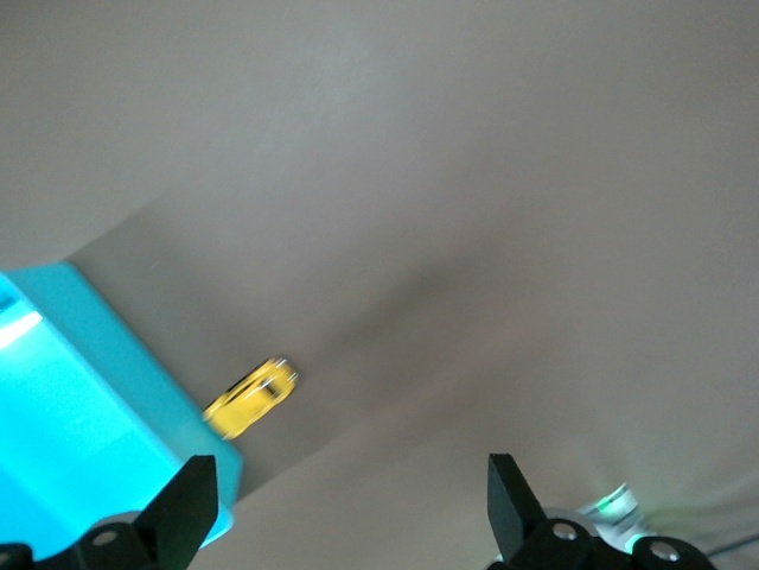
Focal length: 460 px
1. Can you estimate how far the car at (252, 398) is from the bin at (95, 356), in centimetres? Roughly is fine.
16 cm
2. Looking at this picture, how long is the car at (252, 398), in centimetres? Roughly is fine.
12 cm
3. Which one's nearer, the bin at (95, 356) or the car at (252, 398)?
The bin
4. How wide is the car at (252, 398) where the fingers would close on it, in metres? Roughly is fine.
0.05 m
